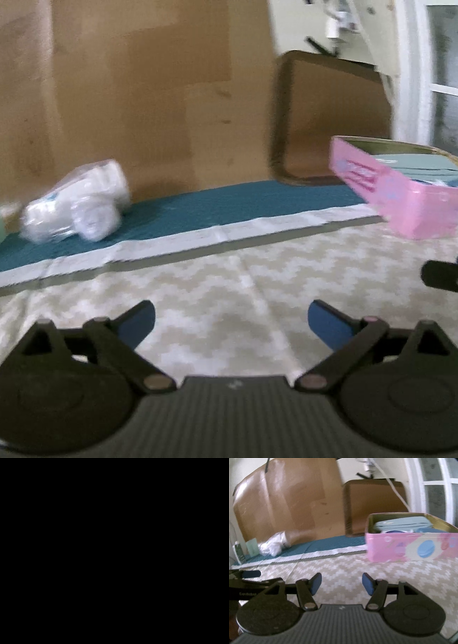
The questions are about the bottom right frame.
**Question:** Please compare point column 305, row 529 and point column 330, row 540 and say which is nearer to the camera.
**Answer:** Point column 330, row 540.

**Question:** Which sits closer to the camera, the pink tin box near column 410, row 546 or point column 341, row 543, in this frame?
**Answer:** The pink tin box near column 410, row 546.

**Question:** Which is at a greater distance from the camera, point column 290, row 582 or point column 376, row 499?
**Answer:** Point column 376, row 499.

**Question:** Camera-to-point column 338, row 525 range? (Unit: cm)
**Answer:** 52.3 centimetres.

**Question:** Has point column 319, row 594 got more than 10 centimetres of space between it and the camera?
**Answer:** Yep.

